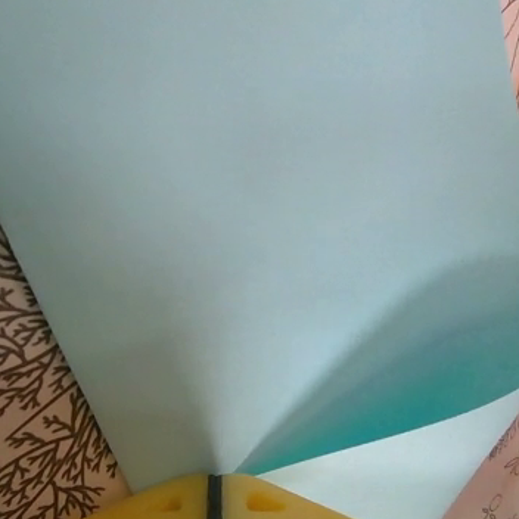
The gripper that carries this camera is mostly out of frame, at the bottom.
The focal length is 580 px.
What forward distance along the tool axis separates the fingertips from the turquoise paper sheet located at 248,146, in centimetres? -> 1.1 centimetres
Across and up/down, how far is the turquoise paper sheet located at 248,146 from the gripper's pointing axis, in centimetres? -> right: 0.5 centimetres, then up: 5.5 centimetres
